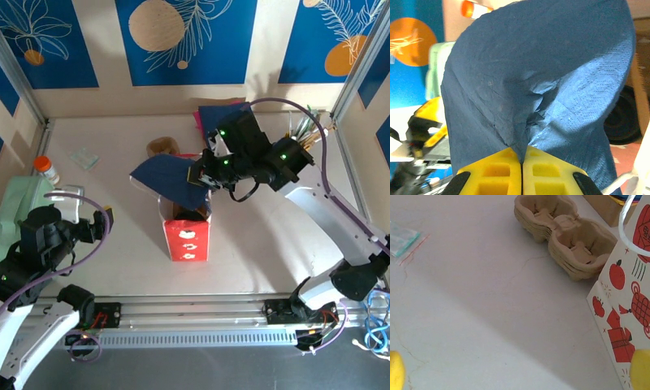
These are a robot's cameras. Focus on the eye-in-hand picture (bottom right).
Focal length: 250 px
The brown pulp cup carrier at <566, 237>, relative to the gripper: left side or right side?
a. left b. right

b.

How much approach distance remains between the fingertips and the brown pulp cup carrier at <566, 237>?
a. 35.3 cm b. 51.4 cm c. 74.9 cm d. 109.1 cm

a.

